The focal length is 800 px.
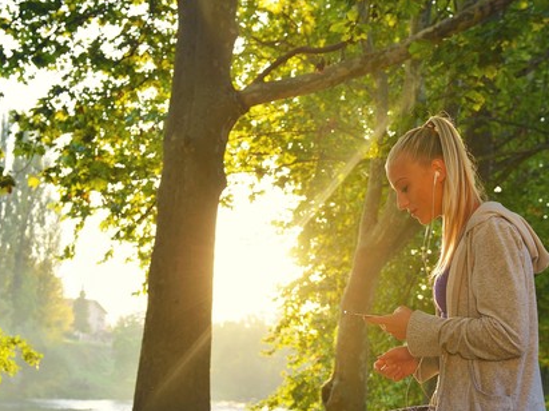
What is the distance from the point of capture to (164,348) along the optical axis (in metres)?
7.47

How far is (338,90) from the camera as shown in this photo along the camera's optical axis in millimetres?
14517

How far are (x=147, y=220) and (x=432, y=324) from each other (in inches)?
393

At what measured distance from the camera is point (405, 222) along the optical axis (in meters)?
9.86

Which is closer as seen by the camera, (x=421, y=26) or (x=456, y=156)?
(x=456, y=156)

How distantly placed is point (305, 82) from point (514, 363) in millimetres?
5373

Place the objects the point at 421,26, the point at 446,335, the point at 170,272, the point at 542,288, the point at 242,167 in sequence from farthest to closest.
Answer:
the point at 542,288 → the point at 242,167 → the point at 421,26 → the point at 170,272 → the point at 446,335

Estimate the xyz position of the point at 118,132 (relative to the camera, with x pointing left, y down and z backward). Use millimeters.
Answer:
(2110, -972, -10928)

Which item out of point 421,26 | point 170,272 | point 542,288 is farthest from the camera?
point 542,288

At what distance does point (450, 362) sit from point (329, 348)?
13.1 m

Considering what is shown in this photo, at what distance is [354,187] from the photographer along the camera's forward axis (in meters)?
13.7

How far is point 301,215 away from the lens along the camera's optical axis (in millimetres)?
15347

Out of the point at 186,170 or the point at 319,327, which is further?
the point at 319,327

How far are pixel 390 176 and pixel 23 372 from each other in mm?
78041

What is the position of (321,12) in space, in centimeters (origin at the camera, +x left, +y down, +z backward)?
(-73, -297, -1262)

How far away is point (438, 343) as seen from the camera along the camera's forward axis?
2814 mm

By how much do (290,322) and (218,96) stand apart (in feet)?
28.2

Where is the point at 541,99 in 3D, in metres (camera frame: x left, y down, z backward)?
(-3.59, -1.42, -10.85)

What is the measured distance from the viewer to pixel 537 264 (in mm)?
3041

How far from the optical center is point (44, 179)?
10.8 metres

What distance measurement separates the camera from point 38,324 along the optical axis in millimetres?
77685

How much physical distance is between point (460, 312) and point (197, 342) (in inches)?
197

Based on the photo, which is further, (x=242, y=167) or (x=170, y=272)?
(x=242, y=167)
